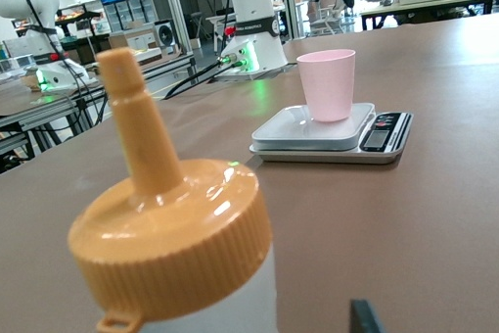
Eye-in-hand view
Does the translucent orange-capped squeeze bottle lie closer to the camera than the pale pink tapered plastic cup, or farther from it?
closer
Toward which side of the frame must the translucent orange-capped squeeze bottle be moved to get to the pale pink tapered plastic cup? Say left or right.
right
is a 36 mm opening between the fingers wide enough for the pale pink tapered plastic cup? True or false?
False
